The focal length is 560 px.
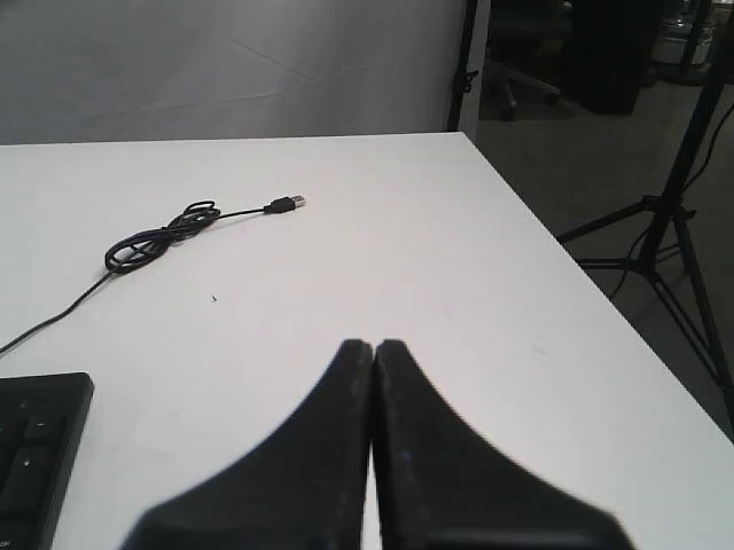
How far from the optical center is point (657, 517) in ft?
0.956

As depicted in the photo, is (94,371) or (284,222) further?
(284,222)

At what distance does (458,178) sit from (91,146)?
401 mm

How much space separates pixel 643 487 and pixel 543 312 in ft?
0.476

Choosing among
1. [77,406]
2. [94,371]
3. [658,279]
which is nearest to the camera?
[77,406]

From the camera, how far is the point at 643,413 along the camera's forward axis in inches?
13.74

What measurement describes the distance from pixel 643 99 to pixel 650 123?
49.2cm

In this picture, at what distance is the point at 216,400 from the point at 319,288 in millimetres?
126

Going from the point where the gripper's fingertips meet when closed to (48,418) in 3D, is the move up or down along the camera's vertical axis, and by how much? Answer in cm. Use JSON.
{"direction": "down", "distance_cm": 5.1}

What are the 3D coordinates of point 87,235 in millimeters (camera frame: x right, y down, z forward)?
(-233, -14, 476)

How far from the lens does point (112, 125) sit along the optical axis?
42.74 inches

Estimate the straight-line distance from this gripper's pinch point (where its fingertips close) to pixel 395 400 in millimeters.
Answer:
34

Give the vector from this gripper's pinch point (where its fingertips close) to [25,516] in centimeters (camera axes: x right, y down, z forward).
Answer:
(-15.2, 8.4, 13.2)

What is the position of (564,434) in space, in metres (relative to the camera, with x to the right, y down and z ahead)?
(0.116, 0.107, 0.332)

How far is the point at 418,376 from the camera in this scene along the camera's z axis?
9.7 centimetres

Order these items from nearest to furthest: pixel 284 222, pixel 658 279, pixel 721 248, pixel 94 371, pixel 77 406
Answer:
pixel 77 406 < pixel 94 371 < pixel 284 222 < pixel 658 279 < pixel 721 248

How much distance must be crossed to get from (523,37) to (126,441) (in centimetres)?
348.9

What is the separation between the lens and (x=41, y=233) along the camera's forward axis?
1.560 feet

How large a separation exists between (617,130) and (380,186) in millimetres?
3147

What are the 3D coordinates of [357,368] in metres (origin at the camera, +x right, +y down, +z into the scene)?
(-0.002, 0.021, 0.100)

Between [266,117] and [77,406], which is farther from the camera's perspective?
[266,117]

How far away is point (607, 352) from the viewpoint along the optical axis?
39.3cm

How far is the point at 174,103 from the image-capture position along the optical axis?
1097 millimetres

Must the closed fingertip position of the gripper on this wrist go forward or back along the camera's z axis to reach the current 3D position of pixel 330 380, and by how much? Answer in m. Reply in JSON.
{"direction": "back", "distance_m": 0.025}

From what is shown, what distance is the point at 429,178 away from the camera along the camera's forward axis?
1.990 feet

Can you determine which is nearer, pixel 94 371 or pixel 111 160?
pixel 94 371

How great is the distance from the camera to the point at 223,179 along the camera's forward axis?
1.890 ft
